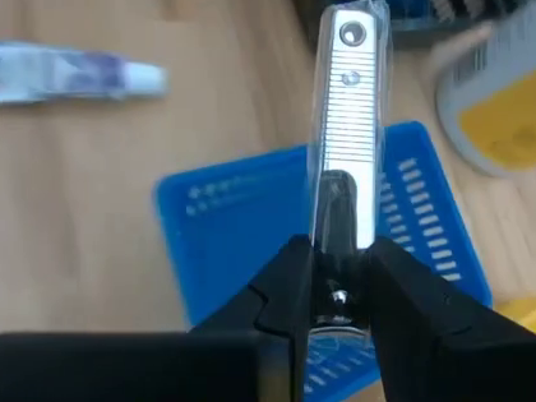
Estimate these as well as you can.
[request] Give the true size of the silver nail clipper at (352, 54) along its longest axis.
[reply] 3.4 in
